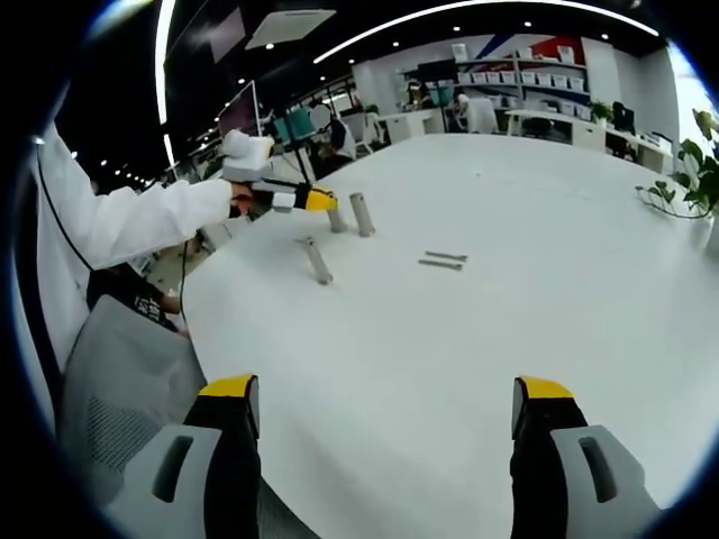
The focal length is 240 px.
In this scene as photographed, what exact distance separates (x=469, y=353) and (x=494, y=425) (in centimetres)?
6.5

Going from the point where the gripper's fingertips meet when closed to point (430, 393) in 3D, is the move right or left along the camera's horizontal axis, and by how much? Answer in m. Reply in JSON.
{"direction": "right", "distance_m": 0.037}

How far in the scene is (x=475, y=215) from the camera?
0.331 meters

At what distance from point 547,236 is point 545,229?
0.017 meters

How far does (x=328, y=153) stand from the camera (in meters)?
2.315

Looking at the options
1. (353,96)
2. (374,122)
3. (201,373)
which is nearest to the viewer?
(201,373)

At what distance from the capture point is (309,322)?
24.7cm

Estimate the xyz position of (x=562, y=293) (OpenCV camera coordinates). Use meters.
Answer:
(0.189, 0.020, 0.185)

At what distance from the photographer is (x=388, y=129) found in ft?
10.327

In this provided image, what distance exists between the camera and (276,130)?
69.56 inches

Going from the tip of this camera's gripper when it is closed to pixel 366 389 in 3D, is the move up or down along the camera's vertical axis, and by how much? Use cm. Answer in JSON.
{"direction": "down", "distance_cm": 3.1}

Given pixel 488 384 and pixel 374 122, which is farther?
pixel 374 122

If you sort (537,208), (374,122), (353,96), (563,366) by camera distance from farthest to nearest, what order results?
(353,96), (374,122), (537,208), (563,366)

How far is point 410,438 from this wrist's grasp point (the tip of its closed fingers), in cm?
5.8

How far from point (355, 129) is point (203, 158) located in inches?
144.46

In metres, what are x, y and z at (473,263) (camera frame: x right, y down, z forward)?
(0.111, -0.012, 0.254)

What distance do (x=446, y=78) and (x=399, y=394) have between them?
14.337ft

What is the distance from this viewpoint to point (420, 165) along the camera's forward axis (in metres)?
0.589

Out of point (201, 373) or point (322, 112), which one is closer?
point (201, 373)

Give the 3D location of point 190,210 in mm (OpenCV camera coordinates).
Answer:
(-254, -87, 244)

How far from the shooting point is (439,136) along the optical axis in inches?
35.97

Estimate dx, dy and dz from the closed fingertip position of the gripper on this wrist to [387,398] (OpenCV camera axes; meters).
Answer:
(0.005, 0.034, 0.039)

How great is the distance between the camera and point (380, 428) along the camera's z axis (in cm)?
14.6

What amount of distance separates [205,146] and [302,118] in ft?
12.923

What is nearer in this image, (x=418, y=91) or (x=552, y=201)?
(x=552, y=201)

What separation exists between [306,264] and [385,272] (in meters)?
0.129

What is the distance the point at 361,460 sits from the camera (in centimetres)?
12.8
